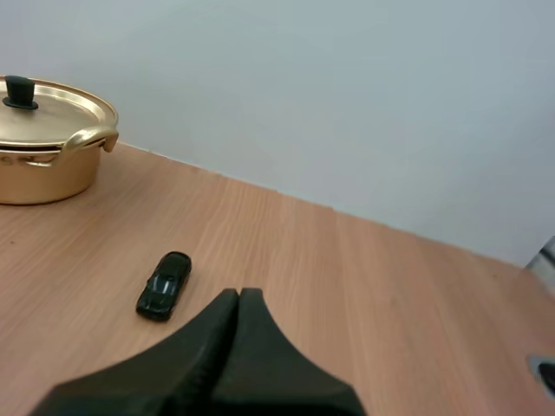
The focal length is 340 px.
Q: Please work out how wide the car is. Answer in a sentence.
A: The true width of the car is 28 millimetres.
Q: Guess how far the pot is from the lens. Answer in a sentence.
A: The pot lies at roughly 288 millimetres from the camera.
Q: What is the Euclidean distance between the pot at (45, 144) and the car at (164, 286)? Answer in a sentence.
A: The segment joining the pot and the car has a length of 163 millimetres.
